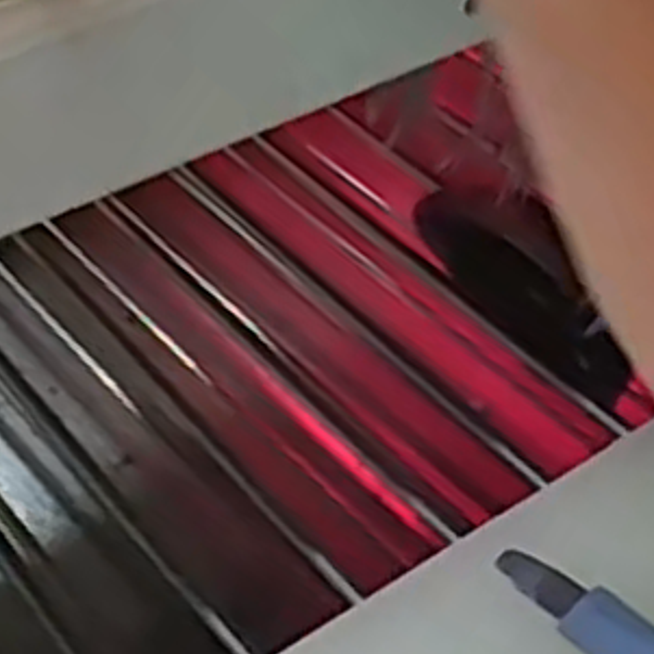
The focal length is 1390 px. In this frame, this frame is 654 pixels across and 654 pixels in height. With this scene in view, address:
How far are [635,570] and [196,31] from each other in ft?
1.07

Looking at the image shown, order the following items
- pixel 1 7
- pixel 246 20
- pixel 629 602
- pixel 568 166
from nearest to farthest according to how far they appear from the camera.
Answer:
pixel 568 166 < pixel 1 7 < pixel 246 20 < pixel 629 602

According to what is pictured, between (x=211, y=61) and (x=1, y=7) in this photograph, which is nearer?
(x=1, y=7)

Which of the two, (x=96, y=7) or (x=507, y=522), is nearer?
(x=96, y=7)

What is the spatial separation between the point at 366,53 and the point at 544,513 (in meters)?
0.26

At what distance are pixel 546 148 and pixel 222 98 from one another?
16.9cm

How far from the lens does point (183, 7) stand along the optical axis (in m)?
0.42

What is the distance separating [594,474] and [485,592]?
0.07 meters

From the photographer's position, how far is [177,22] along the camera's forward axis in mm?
421

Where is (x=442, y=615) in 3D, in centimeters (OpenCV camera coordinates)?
(5.1, 12.8, 60.9)

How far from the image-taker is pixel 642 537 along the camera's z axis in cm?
61.8

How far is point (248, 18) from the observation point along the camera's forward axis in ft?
1.41

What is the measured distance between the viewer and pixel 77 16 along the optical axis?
39.8cm

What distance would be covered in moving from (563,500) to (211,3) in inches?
12.27

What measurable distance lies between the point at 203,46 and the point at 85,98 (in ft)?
0.13

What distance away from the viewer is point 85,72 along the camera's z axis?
0.41 m

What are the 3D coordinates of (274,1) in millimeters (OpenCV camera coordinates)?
(-16, -101, 431)

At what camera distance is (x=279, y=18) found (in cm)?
43.8

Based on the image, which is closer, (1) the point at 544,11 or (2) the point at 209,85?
(1) the point at 544,11

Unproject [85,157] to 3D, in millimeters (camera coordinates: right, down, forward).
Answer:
(-76, -53, 439)

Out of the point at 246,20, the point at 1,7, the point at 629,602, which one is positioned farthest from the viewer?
the point at 629,602

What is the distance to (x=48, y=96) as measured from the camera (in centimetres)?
41.4

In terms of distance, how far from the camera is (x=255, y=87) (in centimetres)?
45.7
